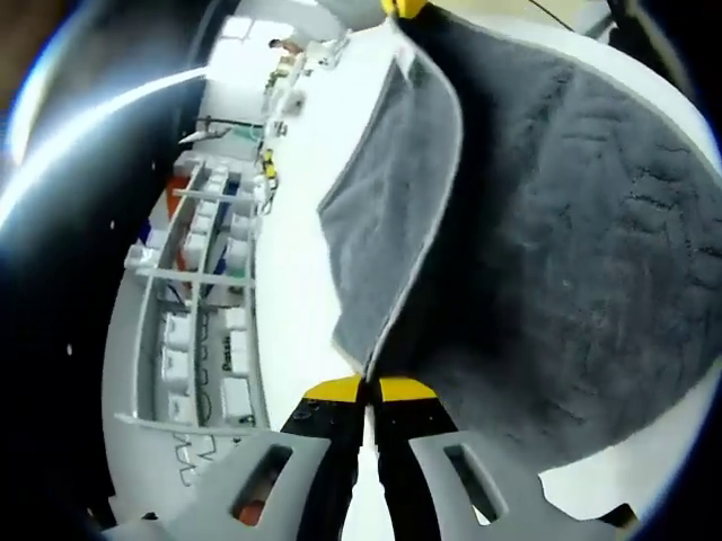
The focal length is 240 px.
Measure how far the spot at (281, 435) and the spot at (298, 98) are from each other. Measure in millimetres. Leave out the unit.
1032

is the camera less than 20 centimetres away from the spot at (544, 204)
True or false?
True.

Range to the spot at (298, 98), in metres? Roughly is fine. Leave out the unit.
0.75

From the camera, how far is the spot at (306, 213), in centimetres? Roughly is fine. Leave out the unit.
48

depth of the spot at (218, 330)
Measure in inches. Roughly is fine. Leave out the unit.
93

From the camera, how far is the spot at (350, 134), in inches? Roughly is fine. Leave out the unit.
14

